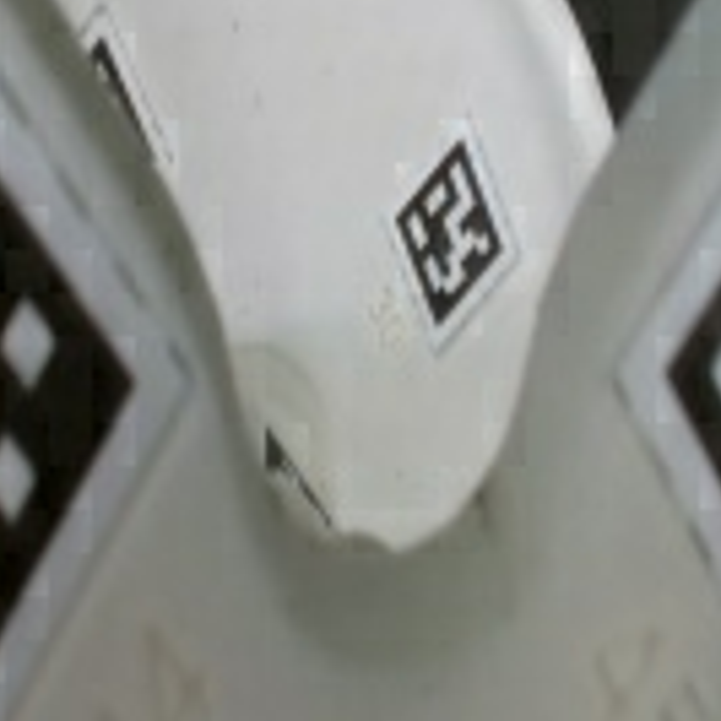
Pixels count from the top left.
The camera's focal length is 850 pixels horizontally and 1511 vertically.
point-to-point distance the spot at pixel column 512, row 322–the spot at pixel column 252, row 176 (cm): 7.1
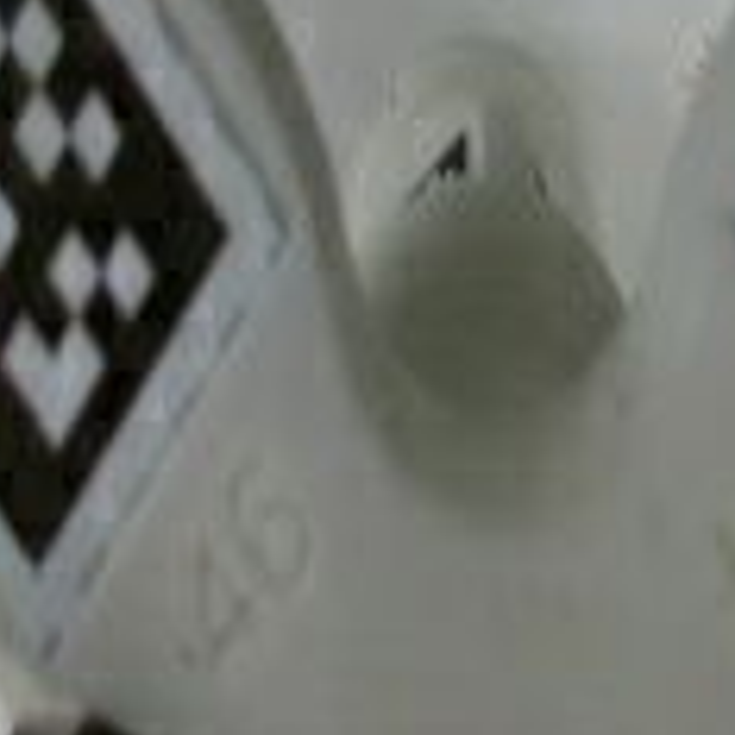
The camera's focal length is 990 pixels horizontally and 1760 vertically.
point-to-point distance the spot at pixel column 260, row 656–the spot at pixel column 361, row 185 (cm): 10.7
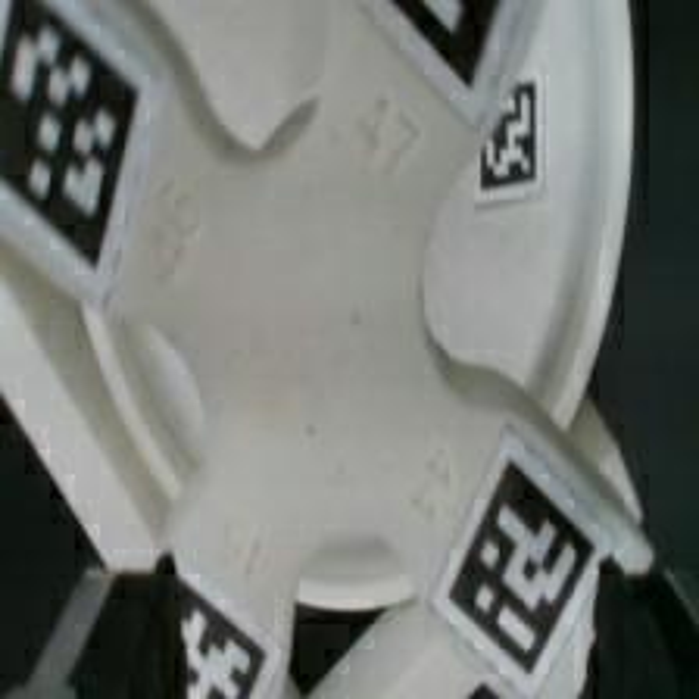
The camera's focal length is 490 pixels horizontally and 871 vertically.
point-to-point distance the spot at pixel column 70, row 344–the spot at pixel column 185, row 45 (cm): 8.0
